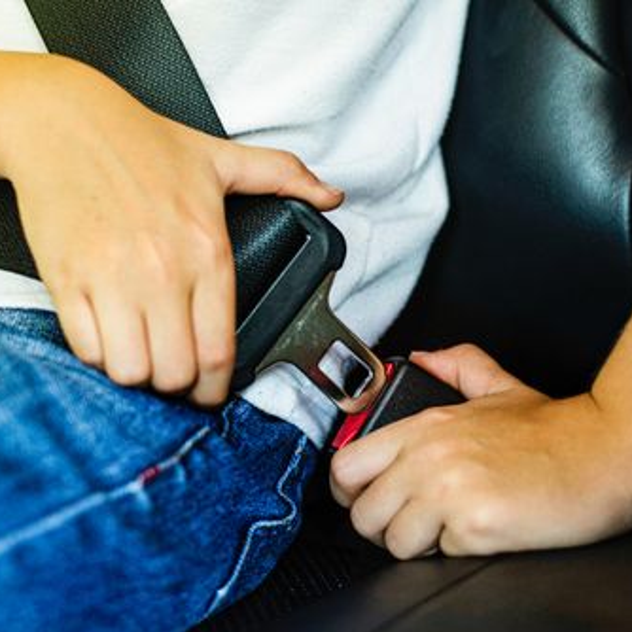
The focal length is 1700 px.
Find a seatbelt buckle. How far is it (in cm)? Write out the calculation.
Location: (396, 402)
Edges: (330, 443), (436, 379)
Apparent span = √((436 - 330)² + (443 - 379)²) = 124 px
Actual span ≈ 3.6 cm
Distance from the camera = focal length · actual span / apparent span = 1700 · 3.6 / 124 = 49.4 cm
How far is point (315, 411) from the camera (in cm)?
49.9
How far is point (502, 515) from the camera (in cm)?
43.3
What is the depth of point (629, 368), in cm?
45.1
